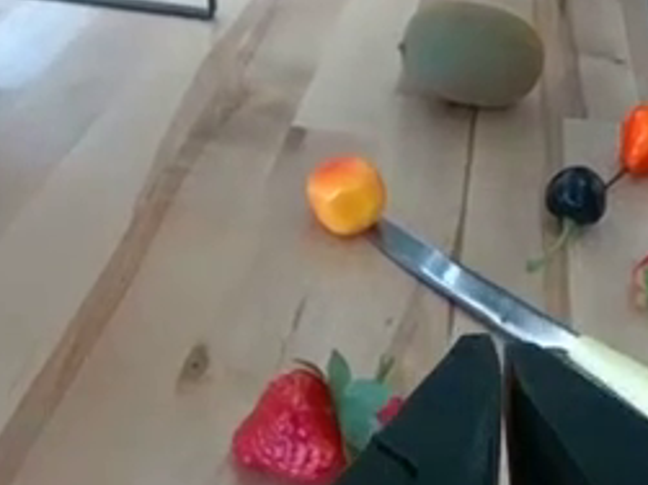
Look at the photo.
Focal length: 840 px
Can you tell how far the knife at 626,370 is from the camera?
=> Roughly 273 millimeters.
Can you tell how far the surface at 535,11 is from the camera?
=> Roughly 523 millimeters.
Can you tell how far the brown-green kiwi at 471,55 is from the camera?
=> Roughly 400 millimeters.
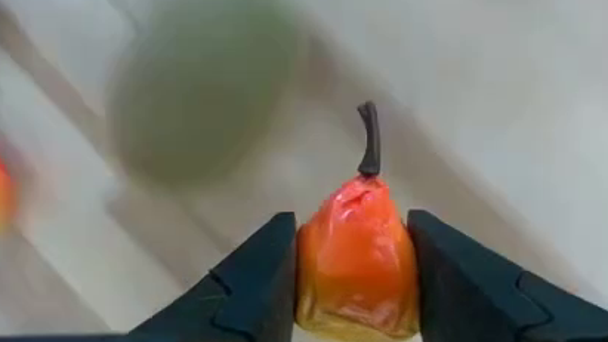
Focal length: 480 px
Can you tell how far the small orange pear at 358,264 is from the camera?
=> Roughly 91 millimeters.
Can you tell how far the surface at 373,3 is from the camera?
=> Roughly 165 millimeters.
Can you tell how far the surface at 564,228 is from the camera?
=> Roughly 159 millimeters.
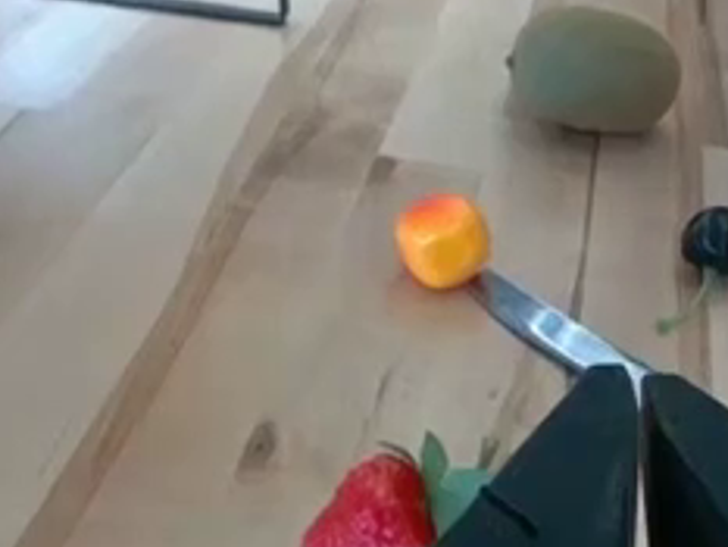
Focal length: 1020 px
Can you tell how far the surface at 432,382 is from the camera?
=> Roughly 309 millimeters.
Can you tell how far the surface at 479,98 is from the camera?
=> Roughly 446 millimeters.
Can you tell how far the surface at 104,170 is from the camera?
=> Roughly 401 millimeters.
